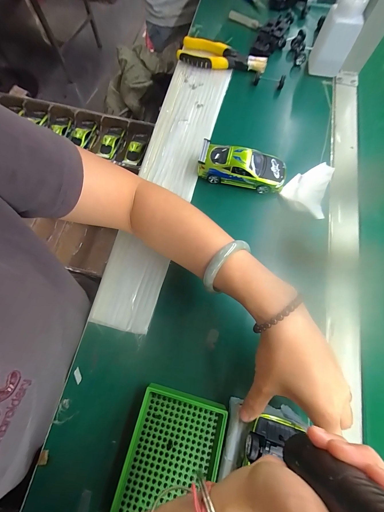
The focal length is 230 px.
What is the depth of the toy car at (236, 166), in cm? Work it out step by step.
Edges: (198, 159), (285, 178)
True size across the line of sight ≈ 13.5 cm
Size in the image = √((285 - 198)² + (178 - 159)²) = 89 px
Distance = focal length · true size / size in the image = 230 · 13.5 / 89 = 34.9 cm
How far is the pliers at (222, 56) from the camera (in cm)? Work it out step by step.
Edges: (178, 49), (265, 68)
True size across the line of sight ≈ 17.3 cm
Size in the image = √((265 - 178)² + (68 - 49)²) = 89 px
Distance = focal length · true size / size in the image = 230 · 17.3 / 89 = 44.7 cm
